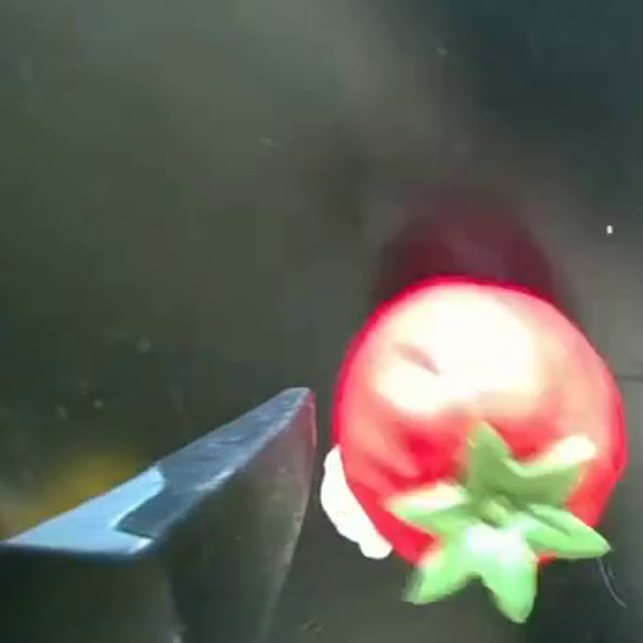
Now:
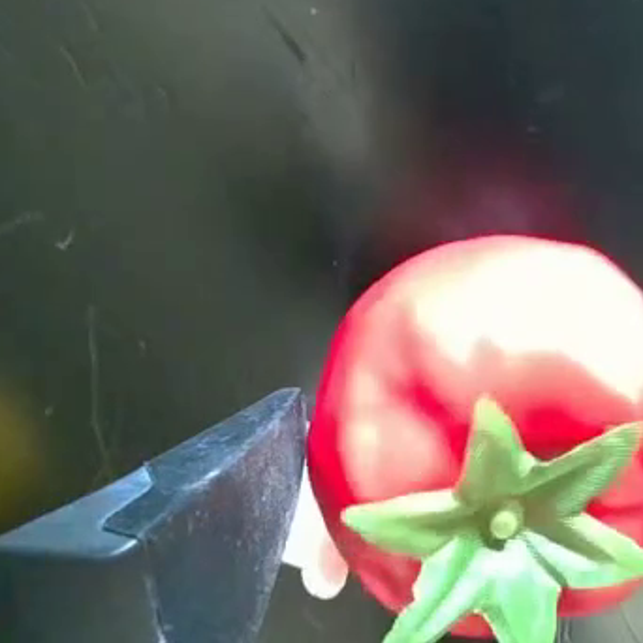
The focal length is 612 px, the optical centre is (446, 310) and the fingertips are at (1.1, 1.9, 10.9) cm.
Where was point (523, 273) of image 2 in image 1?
[463, 324]
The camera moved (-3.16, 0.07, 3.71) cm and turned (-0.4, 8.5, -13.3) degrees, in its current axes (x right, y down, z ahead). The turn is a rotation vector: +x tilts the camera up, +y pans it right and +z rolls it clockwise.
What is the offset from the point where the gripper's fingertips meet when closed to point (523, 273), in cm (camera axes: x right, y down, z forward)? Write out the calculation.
In image 1: (463, 324)
Lens distortion: small
Corrected for the turn = (463, 324) rotated by (0.4, -8.5, 13.3) degrees = (369, 313)
Shift in x = 369 - 523 = -154 px
Pixels from centre = 369 - 446 = -77 px
Depth = (focal length × move right - pixels from centre × move ahead) / shift = (612 × (-3.16) - (-77) × 3.71) / (-154) = (-1933.92 - (-285.67)) / (-154) = -1648.25 / (-154) = 10.7 cm
Right of the camera = (x - centre x) × depth / focal length = (523 - 446) × 10.7 / 612 = 1.3 cm
Down from the camera = (y - centre y) × depth / focal length = (273 - 310) × 10.7 / 612 = -0.6 cm
Offset = (right, down, depth) - fingertips = (1.3, -0.6, 10.7) - (1.1, 1.9, 10.9) = (0.2, -2.5, -0.2) cm
Would the fingertips close on that exact spot? no
